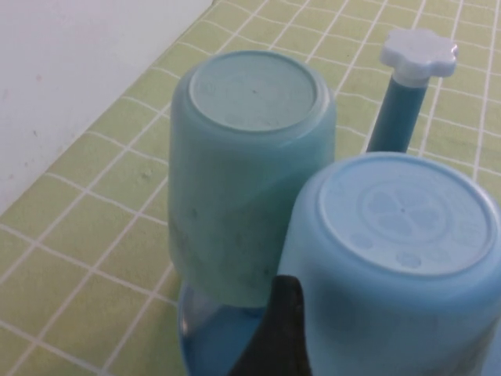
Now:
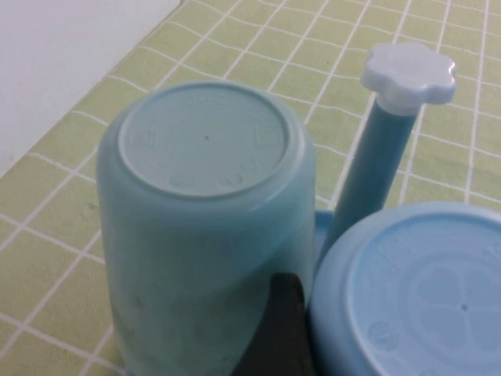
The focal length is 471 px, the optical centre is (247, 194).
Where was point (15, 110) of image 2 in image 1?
[78, 93]
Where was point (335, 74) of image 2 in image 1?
[355, 65]
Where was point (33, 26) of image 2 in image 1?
[95, 20]
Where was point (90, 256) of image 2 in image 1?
[145, 216]
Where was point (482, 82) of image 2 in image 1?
[491, 73]
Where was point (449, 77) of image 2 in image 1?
[451, 55]
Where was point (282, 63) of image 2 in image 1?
[307, 56]
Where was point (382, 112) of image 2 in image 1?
[396, 85]
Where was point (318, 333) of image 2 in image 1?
moved
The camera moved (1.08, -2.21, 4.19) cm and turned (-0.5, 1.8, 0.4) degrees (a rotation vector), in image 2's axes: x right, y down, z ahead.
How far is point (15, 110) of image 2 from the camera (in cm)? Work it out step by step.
Same point in image 1: (78, 93)
Lens distortion: small
With the camera's turn undone = (78, 93) rotated by (0.5, -1.8, -0.4) degrees = (60, 89)
Disparity in x = 60 − 15 = 45 px
Pixels from centre = 60 − 247 = -187 px
Depth = (focal length × move right − pixels from centre × move ahead) / disparity = (471 × 1.08 − (-187) × 4.19) / 45 = (508.68 − (-783.53)) / 45 = 1292.21 / 45 = 28.7 cm
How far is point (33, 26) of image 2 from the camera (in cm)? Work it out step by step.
Same point in image 1: (95, 20)
Lens distortion: small
With the camera's turn undone = (95, 20) rotated by (0.5, -1.8, -0.4) degrees = (77, 15)
Disparity in x = 77 − 33 = 44 px
Pixels from centre = 77 − 247 = -170 px
Depth = (focal length × move right − pixels from centre × move ahead) / disparity = (471 × 1.08 − (-170) × 4.19) / 44 = (508.68 − (-712.3)) / 44 = 1220.98 / 44 = 27.7 cm
